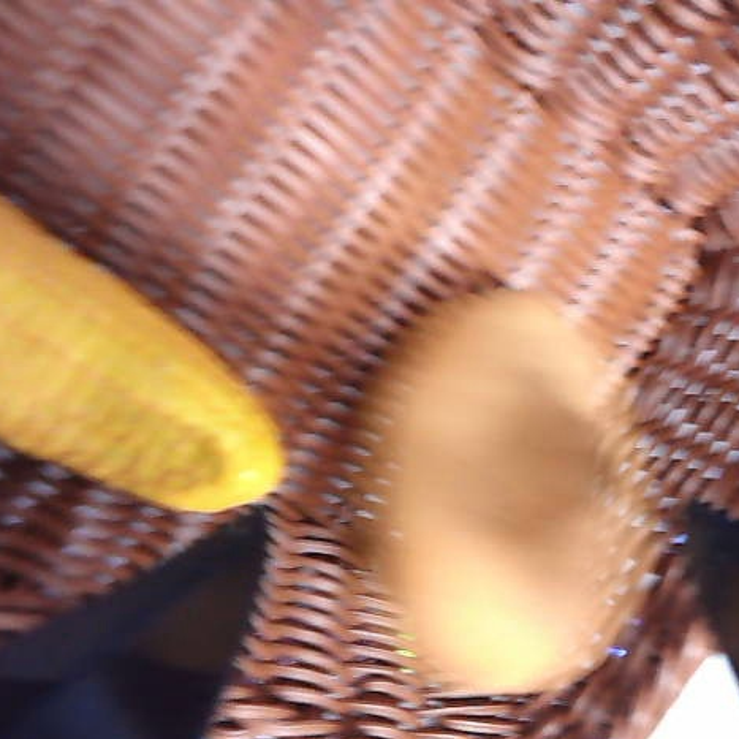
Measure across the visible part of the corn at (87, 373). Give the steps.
Real span ~ 4.4 cm
Opposite edges: (30, 455), (143, 296)
Apparent span = sqrt((143 - 30)**2 + (455 - 296)**2) = 195 px
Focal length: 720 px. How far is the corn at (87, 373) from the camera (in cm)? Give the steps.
Distance from the camera = focal length * real span / apparent span = 720 * 4.4 / 195 = 16.2 cm
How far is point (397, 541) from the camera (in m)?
0.188
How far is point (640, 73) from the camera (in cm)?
19.9
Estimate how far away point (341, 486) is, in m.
0.212
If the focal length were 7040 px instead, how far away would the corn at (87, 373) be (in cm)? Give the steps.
Distance from the camera = focal length * real span / apparent span = 7040 * 4.4 / 195 = 158.9 cm
